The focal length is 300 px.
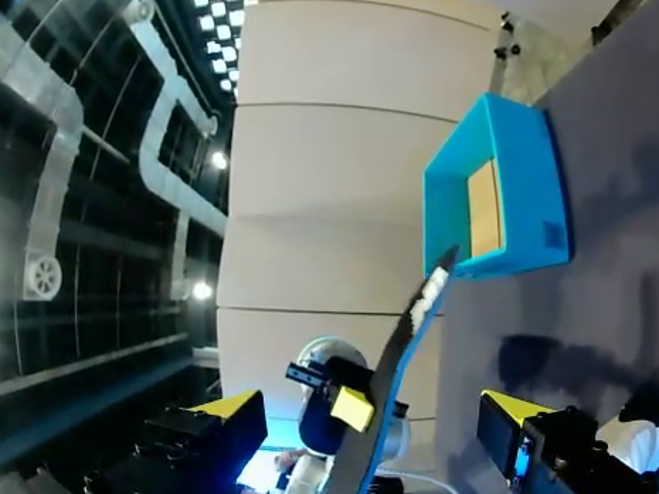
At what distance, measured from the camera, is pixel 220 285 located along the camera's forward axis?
1.946m

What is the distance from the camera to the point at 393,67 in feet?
5.768

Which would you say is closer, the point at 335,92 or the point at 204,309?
the point at 335,92

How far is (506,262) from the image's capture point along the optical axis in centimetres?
44.0

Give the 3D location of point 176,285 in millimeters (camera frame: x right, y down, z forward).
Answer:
(-2862, 610, 4997)

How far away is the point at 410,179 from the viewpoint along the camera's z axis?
6.572ft

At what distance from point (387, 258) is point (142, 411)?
4839 millimetres

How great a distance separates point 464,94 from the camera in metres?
1.835

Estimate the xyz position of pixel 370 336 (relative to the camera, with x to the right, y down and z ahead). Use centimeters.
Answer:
(26.6, 58.8, 189.1)

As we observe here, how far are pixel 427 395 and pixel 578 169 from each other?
1.956 m

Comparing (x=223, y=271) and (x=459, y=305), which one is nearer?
(x=459, y=305)

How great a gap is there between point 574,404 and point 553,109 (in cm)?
52.6

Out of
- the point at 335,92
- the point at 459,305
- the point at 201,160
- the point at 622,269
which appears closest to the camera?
the point at 622,269

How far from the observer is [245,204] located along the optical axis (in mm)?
2052

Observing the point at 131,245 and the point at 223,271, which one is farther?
the point at 131,245

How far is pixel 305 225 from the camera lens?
2029 millimetres

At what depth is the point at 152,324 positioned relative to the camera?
14.410ft

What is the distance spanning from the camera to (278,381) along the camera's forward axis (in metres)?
1.883

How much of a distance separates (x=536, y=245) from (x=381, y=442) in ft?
1.224

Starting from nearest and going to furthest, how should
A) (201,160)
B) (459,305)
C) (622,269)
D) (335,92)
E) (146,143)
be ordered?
1. (622,269)
2. (459,305)
3. (335,92)
4. (146,143)
5. (201,160)

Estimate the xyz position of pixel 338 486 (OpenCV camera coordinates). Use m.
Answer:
(0.000, 0.174, 0.168)

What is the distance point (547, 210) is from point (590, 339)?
216mm

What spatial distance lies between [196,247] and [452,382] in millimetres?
5567
